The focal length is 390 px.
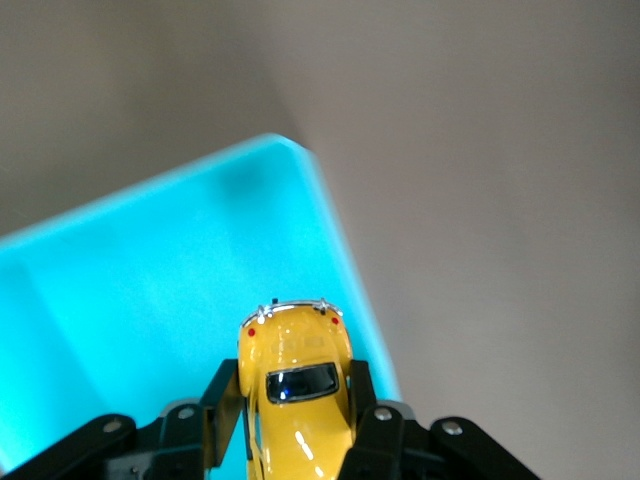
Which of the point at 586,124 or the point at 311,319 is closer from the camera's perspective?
the point at 311,319

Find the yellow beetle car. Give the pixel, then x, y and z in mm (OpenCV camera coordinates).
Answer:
(294, 392), at (-10, 54, 138)

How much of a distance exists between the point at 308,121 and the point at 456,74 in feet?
0.382

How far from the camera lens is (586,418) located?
0.362 meters

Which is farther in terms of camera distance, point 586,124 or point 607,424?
point 607,424

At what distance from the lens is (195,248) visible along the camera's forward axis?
344 mm

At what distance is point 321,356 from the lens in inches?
5.65

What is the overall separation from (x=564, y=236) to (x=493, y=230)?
5.8 centimetres

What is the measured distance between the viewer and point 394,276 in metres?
0.336

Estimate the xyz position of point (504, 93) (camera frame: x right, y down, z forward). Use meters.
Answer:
(0.136, -0.111, 0.288)

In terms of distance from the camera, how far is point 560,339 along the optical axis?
341 millimetres

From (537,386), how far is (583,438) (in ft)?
0.249

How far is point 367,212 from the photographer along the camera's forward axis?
0.322 meters

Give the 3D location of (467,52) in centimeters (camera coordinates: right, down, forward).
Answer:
(10.6, -13.9, 28.2)

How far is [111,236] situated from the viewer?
34.6cm

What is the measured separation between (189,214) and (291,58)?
0.503 ft

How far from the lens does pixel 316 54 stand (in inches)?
11.45

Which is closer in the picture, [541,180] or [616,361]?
[541,180]
